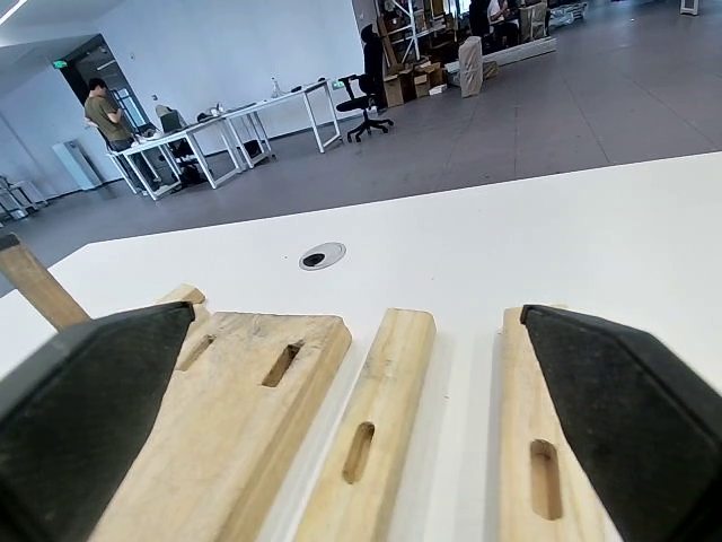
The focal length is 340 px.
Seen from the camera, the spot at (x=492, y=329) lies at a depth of 22.9 cm.
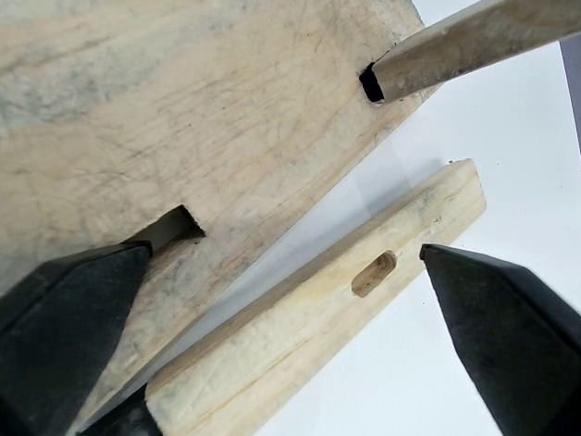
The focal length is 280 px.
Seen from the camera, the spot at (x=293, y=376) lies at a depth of 10.0 cm.
